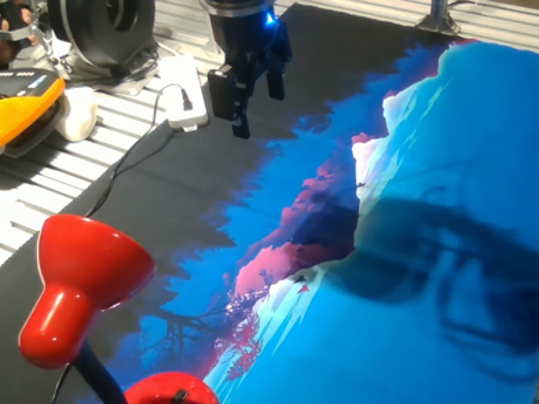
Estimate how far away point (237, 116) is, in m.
0.772
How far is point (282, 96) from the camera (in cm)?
85.4
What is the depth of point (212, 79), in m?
0.727
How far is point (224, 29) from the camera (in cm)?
70.8
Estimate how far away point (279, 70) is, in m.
0.821
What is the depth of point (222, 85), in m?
0.726
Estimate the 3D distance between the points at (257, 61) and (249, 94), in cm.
4.0
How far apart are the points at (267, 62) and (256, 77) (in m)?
0.028
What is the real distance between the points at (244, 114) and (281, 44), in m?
0.112
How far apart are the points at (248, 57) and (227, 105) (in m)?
0.063
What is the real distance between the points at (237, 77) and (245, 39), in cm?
6.1
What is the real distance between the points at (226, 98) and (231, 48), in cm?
5.6
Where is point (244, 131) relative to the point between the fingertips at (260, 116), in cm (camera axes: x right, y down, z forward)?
-1.6, 2.7, -3.9
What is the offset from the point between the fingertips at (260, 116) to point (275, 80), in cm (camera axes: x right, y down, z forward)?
2.0, -4.8, 0.4
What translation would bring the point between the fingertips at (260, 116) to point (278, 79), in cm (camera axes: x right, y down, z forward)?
2.4, -4.9, 0.0
